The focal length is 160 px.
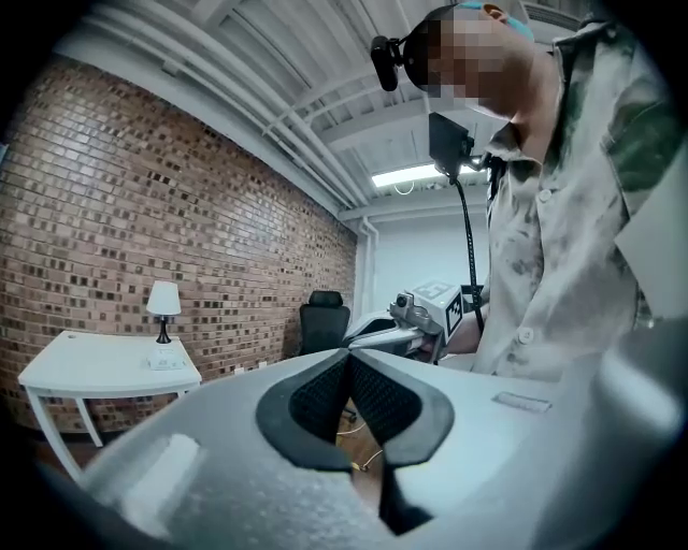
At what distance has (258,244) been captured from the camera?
1310mm

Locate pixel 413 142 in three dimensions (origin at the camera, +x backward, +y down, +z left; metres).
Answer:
(-1.496, -1.521, -0.779)

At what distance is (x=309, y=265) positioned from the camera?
6.282 feet

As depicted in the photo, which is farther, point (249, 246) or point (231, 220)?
point (249, 246)

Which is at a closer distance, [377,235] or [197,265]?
[197,265]

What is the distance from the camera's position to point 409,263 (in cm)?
250.7

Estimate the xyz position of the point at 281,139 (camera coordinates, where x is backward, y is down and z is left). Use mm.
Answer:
(-1168, -1224, 589)

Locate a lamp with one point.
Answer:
(163,302)

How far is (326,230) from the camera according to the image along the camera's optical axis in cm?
223.1

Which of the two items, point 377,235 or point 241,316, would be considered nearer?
point 241,316

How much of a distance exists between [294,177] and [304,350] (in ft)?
5.998

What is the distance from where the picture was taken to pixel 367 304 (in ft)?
8.490

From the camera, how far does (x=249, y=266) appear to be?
124.3 centimetres

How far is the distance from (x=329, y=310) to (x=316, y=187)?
62.82 inches

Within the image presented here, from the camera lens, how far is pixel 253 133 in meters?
1.104

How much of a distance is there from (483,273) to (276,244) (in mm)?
2806

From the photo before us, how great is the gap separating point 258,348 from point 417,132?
2700mm

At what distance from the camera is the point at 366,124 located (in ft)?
3.925
